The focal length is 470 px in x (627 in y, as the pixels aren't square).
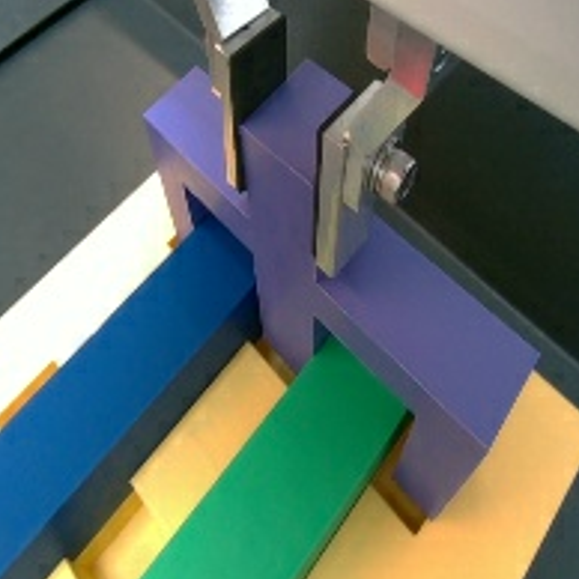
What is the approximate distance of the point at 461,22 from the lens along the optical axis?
71 millimetres

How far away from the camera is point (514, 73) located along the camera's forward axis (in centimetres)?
6.9

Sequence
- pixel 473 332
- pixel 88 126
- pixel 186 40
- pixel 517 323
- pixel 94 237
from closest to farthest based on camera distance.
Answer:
pixel 473 332 → pixel 94 237 → pixel 517 323 → pixel 88 126 → pixel 186 40

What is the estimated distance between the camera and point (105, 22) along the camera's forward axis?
0.410 m

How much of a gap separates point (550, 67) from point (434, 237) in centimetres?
24.9

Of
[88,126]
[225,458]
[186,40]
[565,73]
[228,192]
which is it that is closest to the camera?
[565,73]

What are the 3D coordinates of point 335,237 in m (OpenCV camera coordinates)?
(0.013, -0.011, 0.134)

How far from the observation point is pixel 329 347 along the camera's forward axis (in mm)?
189

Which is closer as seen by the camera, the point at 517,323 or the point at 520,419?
the point at 520,419

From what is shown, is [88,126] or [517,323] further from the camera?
[88,126]

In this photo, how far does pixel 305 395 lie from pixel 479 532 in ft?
0.261

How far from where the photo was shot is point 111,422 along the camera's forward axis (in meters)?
0.177

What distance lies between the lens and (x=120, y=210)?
0.254 metres

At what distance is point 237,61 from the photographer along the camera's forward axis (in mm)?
132

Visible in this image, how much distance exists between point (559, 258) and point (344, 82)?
15.3cm

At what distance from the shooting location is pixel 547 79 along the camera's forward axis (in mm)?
66

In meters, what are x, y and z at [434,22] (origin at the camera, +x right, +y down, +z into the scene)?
(0.023, -0.031, 0.074)

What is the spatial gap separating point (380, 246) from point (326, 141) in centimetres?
5.6

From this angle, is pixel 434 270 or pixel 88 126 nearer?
pixel 434 270

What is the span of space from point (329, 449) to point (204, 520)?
0.161ft

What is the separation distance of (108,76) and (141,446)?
27.8 centimetres

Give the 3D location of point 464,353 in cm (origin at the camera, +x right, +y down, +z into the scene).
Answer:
(5.4, 1.5, 14.6)

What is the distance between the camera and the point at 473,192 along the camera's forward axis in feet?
0.912
